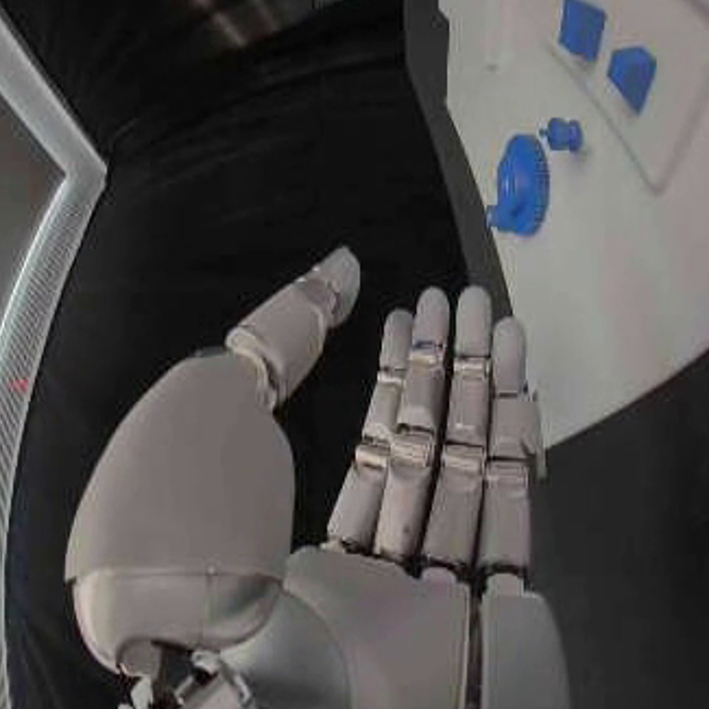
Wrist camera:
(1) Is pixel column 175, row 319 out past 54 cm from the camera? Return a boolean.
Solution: True
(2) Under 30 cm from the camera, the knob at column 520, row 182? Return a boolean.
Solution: True
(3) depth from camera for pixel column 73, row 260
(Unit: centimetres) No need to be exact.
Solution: Approximately 90 cm.
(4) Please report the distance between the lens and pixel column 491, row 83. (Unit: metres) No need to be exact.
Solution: Approximately 0.21 m.
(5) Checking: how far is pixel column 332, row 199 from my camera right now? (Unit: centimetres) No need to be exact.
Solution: Approximately 69 cm.
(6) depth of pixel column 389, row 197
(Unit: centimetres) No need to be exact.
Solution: Approximately 66 cm.
